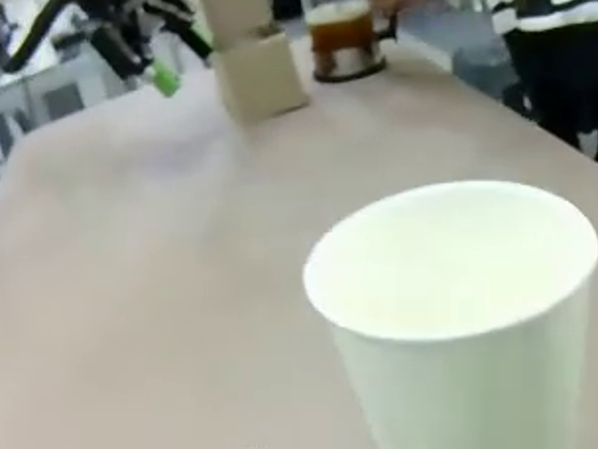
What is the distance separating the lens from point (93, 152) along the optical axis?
929 mm

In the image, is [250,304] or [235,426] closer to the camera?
[235,426]

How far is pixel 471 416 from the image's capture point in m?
0.196

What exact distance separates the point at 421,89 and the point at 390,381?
672mm

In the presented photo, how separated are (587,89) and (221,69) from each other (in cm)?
42.5

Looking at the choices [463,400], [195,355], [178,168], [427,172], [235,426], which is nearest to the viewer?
[463,400]

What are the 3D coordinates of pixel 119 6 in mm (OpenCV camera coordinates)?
(-191, -224, 709)

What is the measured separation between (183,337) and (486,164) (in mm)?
303

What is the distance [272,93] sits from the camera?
0.852 metres

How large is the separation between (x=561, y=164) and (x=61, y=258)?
47.0 centimetres

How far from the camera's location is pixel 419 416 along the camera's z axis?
0.202 meters

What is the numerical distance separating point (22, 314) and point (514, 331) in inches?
20.47

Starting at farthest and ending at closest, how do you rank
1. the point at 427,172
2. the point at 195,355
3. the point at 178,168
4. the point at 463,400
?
the point at 178,168 → the point at 427,172 → the point at 195,355 → the point at 463,400

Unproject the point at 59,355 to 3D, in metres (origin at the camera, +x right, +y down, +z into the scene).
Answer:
(-0.187, 0.096, 0.529)

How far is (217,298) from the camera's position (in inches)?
21.24

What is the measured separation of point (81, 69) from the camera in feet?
8.029

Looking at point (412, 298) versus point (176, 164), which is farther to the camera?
point (176, 164)

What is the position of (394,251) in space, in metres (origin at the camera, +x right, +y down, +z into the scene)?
(0.034, 0.009, 0.256)

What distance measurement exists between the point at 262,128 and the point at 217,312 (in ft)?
1.180

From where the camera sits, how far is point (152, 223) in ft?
2.248

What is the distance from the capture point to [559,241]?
224mm

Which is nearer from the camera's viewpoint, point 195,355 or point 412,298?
point 412,298

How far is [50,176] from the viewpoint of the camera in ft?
2.971
